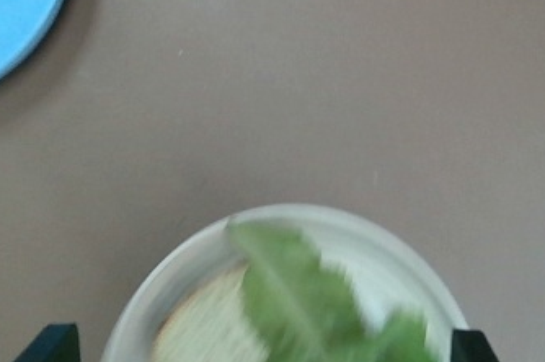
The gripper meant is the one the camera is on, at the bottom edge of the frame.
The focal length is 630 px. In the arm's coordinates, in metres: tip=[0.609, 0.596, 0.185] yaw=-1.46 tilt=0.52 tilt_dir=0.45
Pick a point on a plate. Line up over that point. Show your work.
Plate: at (137, 336)
Where the gripper would land: (352, 351)
Error right in the image ≈ -0.118 m
Error up in the image ≈ 0.010 m
Image right, in the arm's axes = (cos(yaw), sin(yaw)) = (cos(-1.46), sin(-1.46)) = (0.111, -0.994)
Image up, in the arm's axes = (-sin(yaw), cos(yaw)) = (0.994, 0.111)
Move = error right × image right + error up × image up = -0.118 × (0.111, -0.994) + 0.010 × (0.994, 0.111) = (-0.003, 0.118) m
Goal = tip + move = (0.609, 0.596) + (-0.003, 0.118) = (0.606, 0.714) m
Distance to move = √((-0.003)² + 0.118²) = 0.118 m
Lined up already (within 0.02 m)? 0.118 ≥ 0.02, so no
